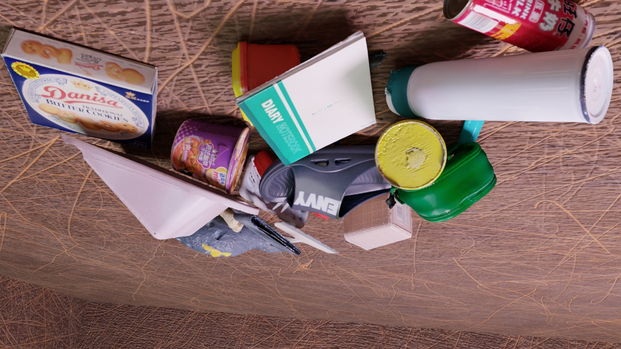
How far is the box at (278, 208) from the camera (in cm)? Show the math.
Opposite edges: (242, 177), (308, 212)
Physical span across the line of sight: about 13.8 cm
Span in the image = sqrt((308 - 242)^2 + (212 - 177)^2) = 75 px
Focal length: about 450 px
Depth = focal length * physical span / span in the image = 450 * 13.8 / 75 = 82.8 cm
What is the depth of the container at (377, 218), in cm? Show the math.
Opposite edges: (343, 222), (412, 222)
Physical span across the line of sight: about 13.9 cm
Span in the image = 412 - 343 = 69 px
Depth = focal length * physical span / span in the image = 450 * 13.9 / 69 = 90.7 cm
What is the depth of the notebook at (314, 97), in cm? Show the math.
Opposite edges: (242, 110), (366, 41)
Physical span across the line of sight: about 17.7 cm
Span in the image = sqrt((366 - 242)^2 + (110 - 41)^2) = 142 px
Depth = focal length * physical span / span in the image = 450 * 17.7 / 142 = 56.1 cm
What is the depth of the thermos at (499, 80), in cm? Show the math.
Opposite edges: (387, 84), (612, 84)
Physical span across the line of sight: about 23.8 cm
Span in the image = 612 - 387 = 225 px
Depth = focal length * physical span / span in the image = 450 * 23.8 / 225 = 47.6 cm
